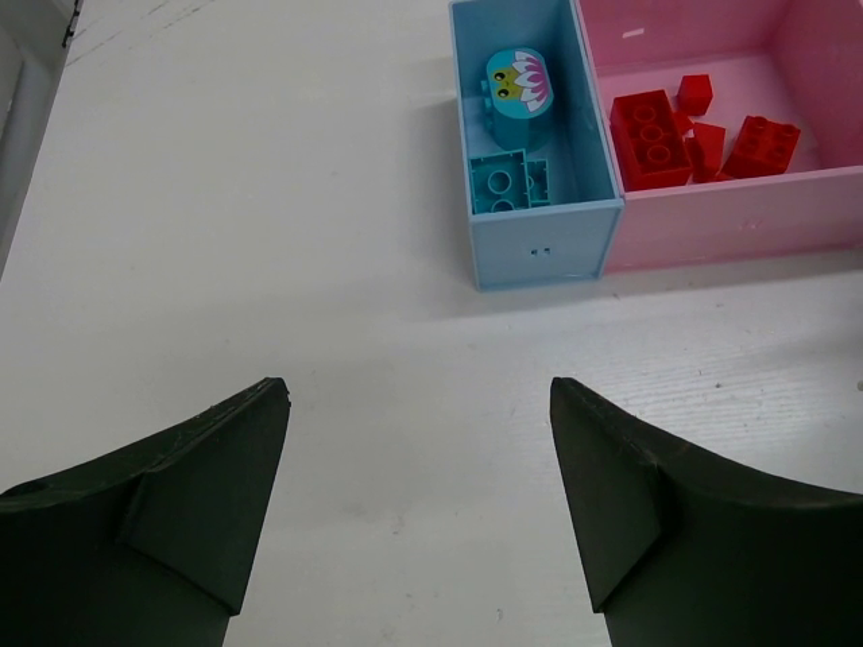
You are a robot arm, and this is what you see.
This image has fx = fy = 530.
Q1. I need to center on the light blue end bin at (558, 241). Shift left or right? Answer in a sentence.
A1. Relative to the end effector, the light blue end bin at (558, 241) falls on the right.

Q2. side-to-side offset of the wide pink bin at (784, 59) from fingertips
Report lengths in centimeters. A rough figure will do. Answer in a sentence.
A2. To line the gripper up with the wide pink bin at (784, 59), it needs to move 24 centimeters right.

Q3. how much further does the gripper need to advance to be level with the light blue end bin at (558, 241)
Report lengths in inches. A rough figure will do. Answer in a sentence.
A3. For the fingertips to be even with the light blue end bin at (558, 241), the arm must advance 5 inches.

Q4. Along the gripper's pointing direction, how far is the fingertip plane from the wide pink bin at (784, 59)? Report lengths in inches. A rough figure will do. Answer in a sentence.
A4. Along the gripper's pointing direction, the wide pink bin at (784, 59) lies ahead of the fingertips by 11 inches.

